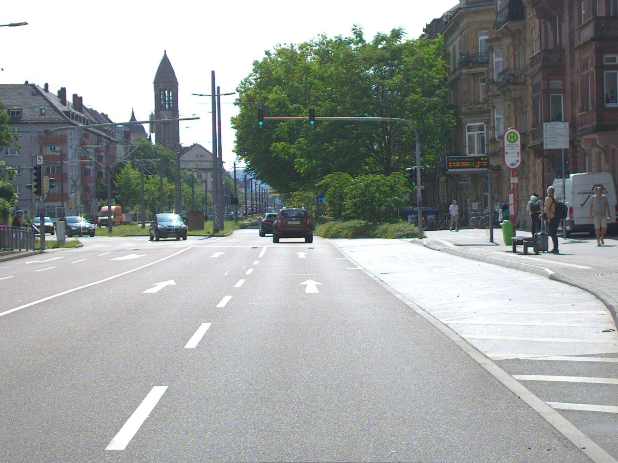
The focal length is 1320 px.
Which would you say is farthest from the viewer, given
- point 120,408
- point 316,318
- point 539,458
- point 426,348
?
point 316,318

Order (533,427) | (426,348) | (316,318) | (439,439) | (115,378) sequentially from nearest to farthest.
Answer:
(439,439) < (533,427) < (115,378) < (426,348) < (316,318)

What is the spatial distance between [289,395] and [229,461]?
9.08ft

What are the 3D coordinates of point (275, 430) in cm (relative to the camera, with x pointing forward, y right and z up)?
(908, -23, -135)

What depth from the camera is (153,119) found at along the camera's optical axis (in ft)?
192

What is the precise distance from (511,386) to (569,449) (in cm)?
278

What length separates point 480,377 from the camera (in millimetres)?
11852

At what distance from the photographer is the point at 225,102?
79.8m

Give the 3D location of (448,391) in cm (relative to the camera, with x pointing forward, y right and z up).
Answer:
(1099, 116, -132)

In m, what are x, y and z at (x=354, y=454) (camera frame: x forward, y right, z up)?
(8.18, 0.28, -1.37)

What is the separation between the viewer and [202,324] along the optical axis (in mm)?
16986

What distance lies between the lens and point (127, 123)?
2297 inches

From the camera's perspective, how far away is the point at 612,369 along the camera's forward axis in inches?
471

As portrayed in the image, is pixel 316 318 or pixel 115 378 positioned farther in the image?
pixel 316 318

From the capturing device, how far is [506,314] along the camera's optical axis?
17995 millimetres

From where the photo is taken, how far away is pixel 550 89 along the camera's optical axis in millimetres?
64867

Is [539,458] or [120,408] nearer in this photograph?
[539,458]

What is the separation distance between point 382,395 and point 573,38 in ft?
184

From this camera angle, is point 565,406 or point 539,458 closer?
point 539,458

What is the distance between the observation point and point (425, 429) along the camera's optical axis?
29.8 feet

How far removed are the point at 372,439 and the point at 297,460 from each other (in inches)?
34.1

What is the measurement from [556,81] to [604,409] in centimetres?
5474

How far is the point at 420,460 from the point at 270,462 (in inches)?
35.5
